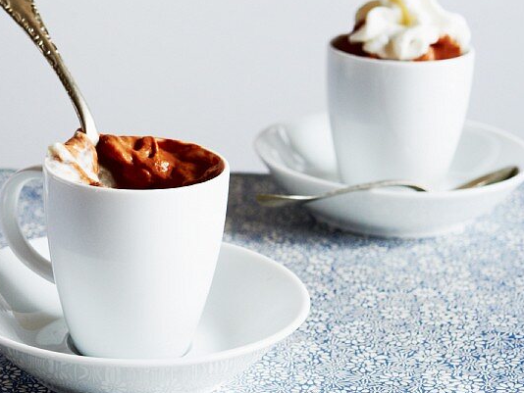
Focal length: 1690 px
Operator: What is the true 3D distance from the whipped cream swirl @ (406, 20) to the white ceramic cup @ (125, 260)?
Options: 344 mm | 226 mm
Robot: 226 mm
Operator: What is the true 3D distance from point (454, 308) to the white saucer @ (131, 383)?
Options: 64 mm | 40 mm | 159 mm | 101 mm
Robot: 159 mm
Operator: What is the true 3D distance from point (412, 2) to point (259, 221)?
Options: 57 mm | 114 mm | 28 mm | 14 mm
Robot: 114 mm
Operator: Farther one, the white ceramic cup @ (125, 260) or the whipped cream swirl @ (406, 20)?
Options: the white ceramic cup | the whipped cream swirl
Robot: the whipped cream swirl
